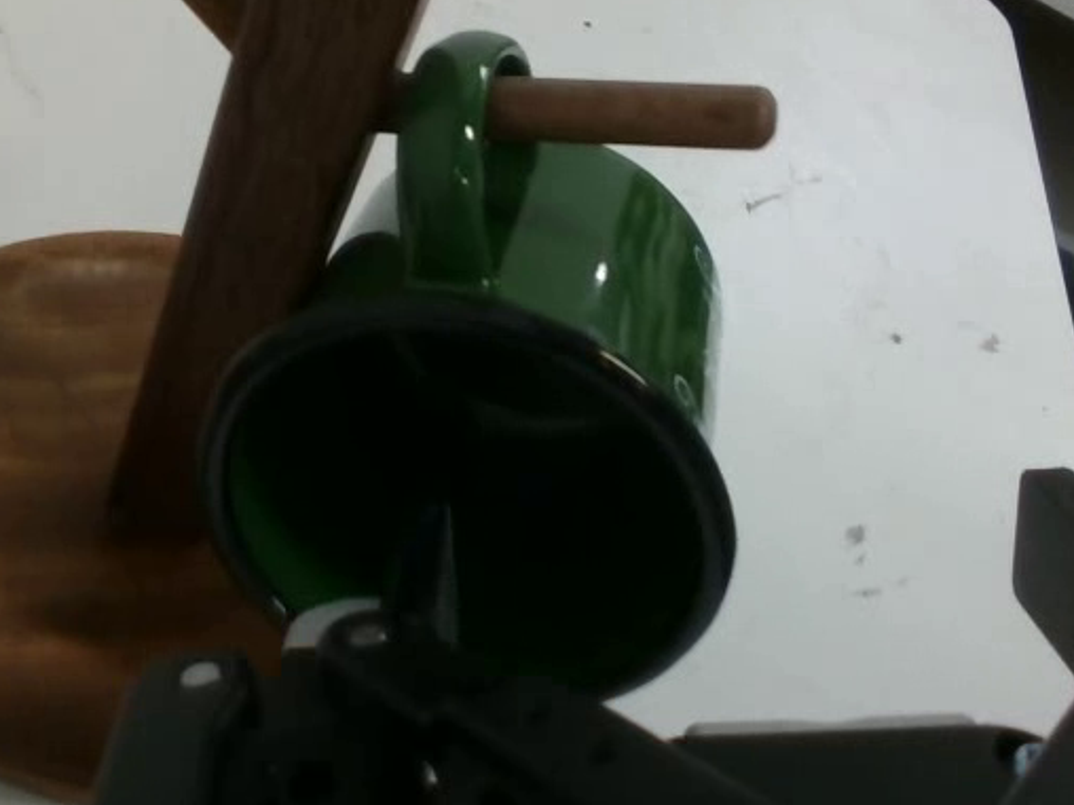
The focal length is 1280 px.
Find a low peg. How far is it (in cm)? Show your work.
Location: (626, 113)
Endpoints: (489, 107), (776, 119)
Apparent size = √((776 − 489)² + (119 − 107)²) = 287 px
True size ≈ 4.4 cm
Distance = focal length × true size ÷ apparent size = 1280 × 4.4 ÷ 287 = 19.6 cm
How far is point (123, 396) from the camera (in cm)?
30.5
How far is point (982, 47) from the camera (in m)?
0.65
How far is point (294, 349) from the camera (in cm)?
19.9
